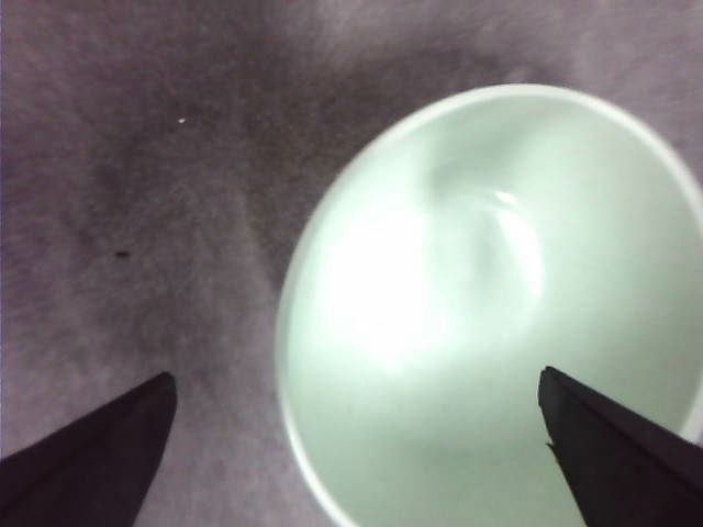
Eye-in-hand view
Prompt: What is the depth value of the spot at (526, 323) (centimetres)? Digits only.
Response: 19.0

Prompt: What distance is the spot at (635, 131) from the camera at (centimetres)? Digits only.
Response: 14.0

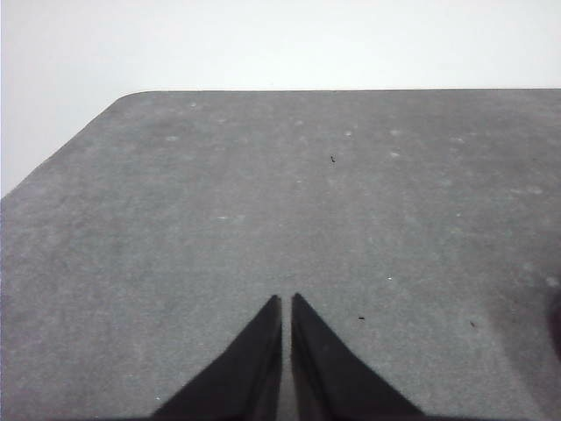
Prompt: What is the depth value of the spot at (529, 392) (centimetres)? Digits only.
Response: 22.5

Prompt: What distance is the spot at (511, 110) from the camera at (centimetres)? Digits only.
Response: 61.4

